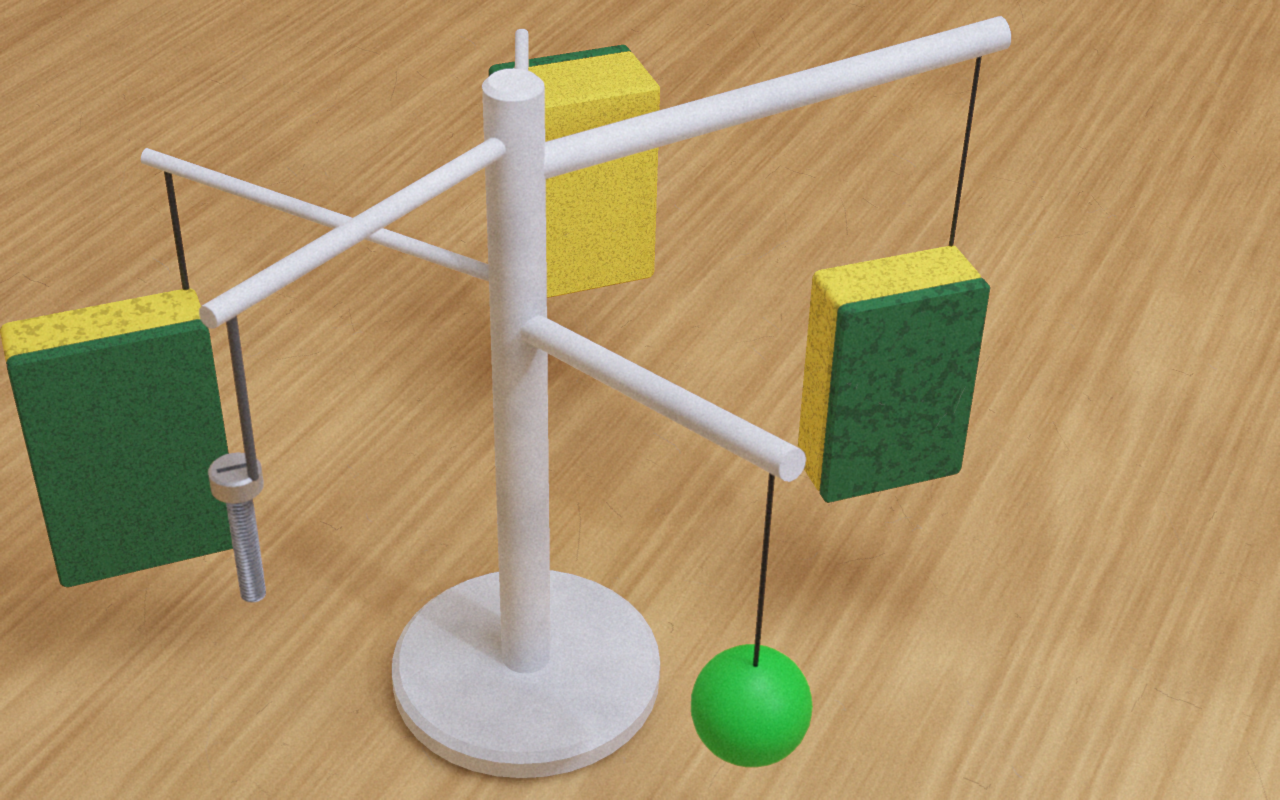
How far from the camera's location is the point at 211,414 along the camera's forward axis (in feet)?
2.185

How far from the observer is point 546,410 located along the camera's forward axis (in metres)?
0.648

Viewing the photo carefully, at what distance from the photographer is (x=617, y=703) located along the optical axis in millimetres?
708

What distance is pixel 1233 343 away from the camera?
930 millimetres

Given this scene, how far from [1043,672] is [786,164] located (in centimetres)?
40.8

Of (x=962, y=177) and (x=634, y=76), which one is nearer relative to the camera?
(x=962, y=177)

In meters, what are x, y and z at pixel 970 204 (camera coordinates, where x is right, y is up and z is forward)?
(0.185, 0.110, 1.030)

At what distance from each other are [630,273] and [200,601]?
23.3 cm

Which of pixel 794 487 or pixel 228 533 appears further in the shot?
pixel 794 487

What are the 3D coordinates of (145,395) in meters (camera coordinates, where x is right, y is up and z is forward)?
(-0.175, 0.002, 0.651)

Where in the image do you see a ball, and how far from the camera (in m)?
(751, 706), 0.580 m

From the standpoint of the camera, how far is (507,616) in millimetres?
704

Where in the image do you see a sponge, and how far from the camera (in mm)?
(890, 371), 668 mm

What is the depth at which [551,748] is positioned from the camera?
0.689 meters

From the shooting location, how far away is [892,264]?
0.667 m

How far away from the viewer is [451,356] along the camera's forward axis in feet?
2.974

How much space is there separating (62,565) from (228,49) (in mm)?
556

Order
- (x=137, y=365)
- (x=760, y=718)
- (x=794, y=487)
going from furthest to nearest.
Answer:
(x=794, y=487), (x=137, y=365), (x=760, y=718)

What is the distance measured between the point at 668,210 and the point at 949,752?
15.93 inches
